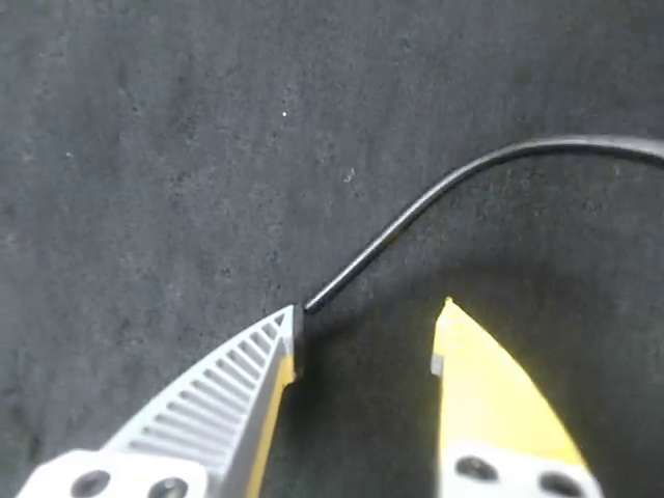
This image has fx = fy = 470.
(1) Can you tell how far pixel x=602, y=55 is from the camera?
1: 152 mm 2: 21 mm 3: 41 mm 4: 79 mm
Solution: 1
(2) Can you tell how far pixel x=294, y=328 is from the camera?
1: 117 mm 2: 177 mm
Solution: 1
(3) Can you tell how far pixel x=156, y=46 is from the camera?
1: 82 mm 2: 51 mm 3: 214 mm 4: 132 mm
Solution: 4
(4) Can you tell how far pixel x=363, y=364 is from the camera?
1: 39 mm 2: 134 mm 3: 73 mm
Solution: 2
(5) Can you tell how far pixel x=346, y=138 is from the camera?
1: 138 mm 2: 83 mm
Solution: 1
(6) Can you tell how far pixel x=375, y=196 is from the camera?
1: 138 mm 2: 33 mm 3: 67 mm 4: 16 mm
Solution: 1
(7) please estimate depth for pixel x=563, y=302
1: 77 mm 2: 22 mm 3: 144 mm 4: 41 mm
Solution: 3
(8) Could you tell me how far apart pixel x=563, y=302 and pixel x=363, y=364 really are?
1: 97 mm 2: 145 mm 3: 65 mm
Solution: 3
